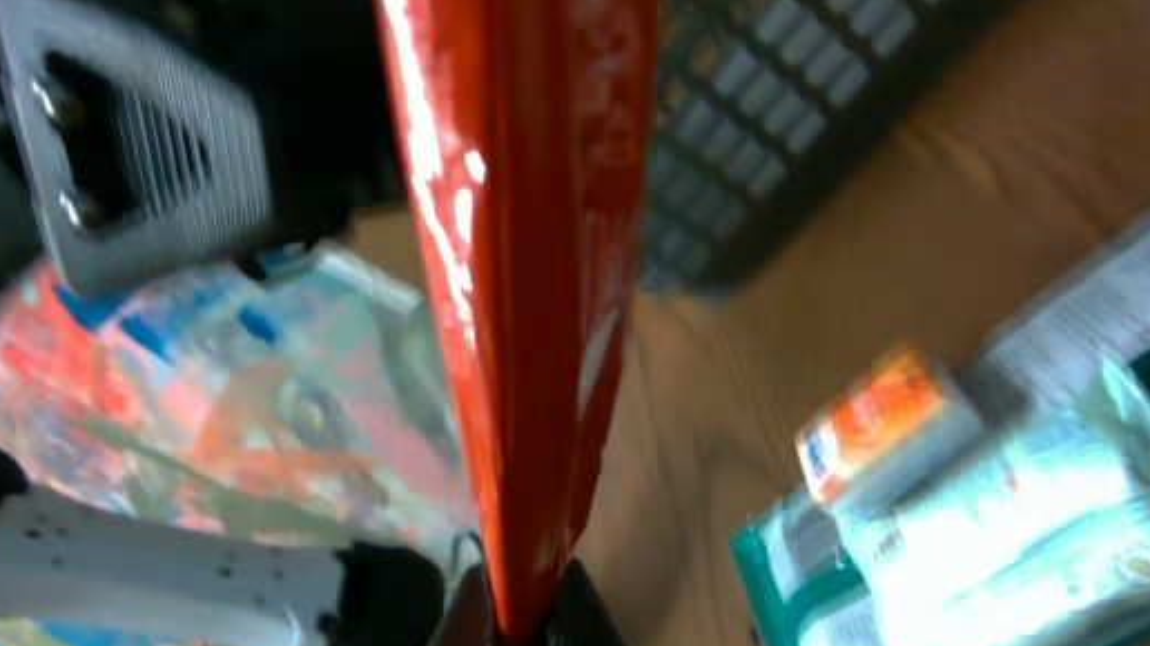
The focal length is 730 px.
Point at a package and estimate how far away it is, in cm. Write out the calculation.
Pixel: (899, 424)
Edges: (809, 494), (950, 381)
Apparent size = sqrt((950 - 809)**2 + (494 - 381)**2) = 181 px
Actual size ~ 7.7 cm
Depth = focal length * actual size / apparent size = 730 * 7.7 / 181 = 31.1 cm
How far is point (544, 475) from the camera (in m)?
0.074
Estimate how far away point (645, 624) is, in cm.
45.1
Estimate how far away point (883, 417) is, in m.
0.318
